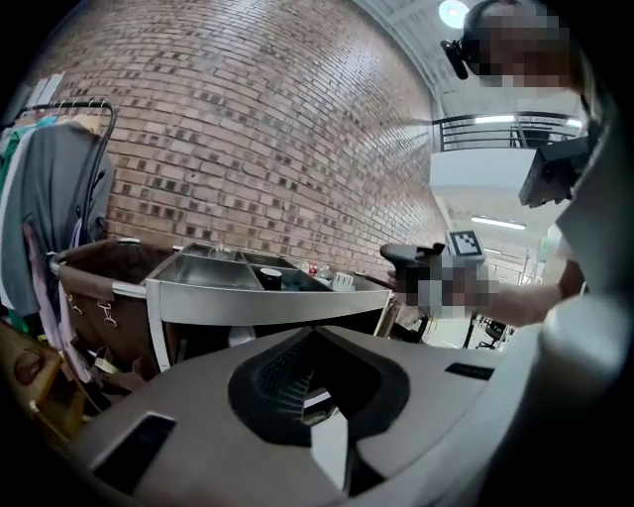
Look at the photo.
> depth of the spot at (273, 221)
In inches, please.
about 30.6 in
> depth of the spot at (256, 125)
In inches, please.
about 23.9 in
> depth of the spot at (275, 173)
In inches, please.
about 28.7 in
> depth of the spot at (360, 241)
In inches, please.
about 46.8 in
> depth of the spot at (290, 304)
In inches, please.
about 12.5 in
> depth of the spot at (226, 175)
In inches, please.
about 23.7 in
